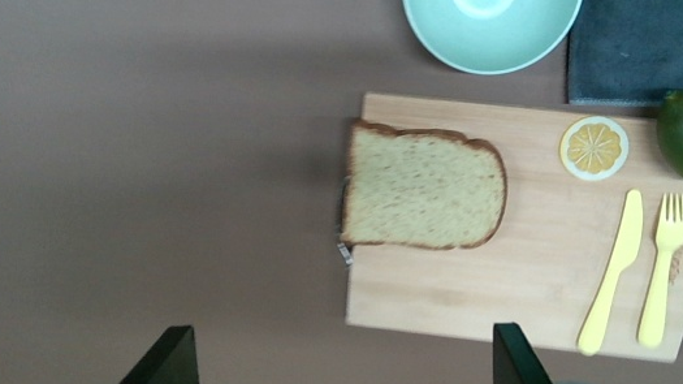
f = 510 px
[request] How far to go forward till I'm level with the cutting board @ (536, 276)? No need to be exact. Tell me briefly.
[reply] 0.30 metres forward.
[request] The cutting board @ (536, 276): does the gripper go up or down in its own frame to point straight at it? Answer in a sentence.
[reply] Shift down.
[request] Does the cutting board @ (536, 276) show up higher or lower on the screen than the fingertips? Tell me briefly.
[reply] The cutting board @ (536, 276) is higher in the image.
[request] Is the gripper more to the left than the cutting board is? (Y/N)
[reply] Y
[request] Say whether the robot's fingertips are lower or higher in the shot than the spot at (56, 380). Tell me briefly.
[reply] The robot's fingertips are higher in the shot.
